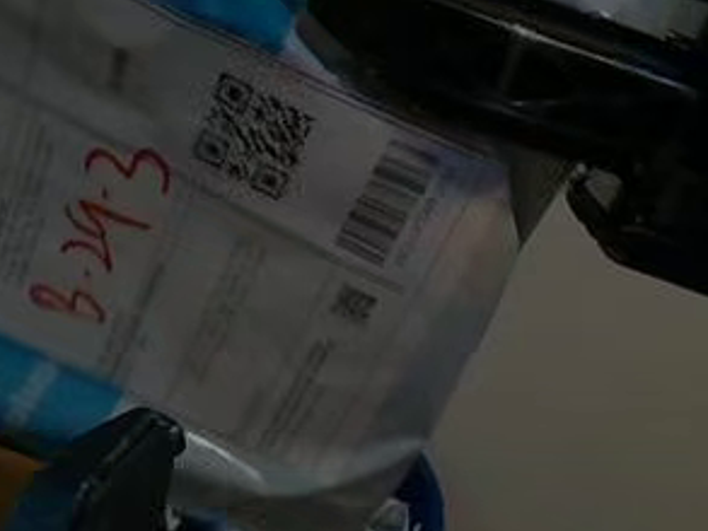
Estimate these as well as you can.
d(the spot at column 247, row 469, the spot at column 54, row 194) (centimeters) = 7.3
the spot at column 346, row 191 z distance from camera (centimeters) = 19.7
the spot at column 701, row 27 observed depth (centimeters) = 17.8
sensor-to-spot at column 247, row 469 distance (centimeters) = 22.1
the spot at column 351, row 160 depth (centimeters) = 19.4
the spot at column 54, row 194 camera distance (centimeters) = 20.3
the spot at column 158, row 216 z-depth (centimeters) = 20.4
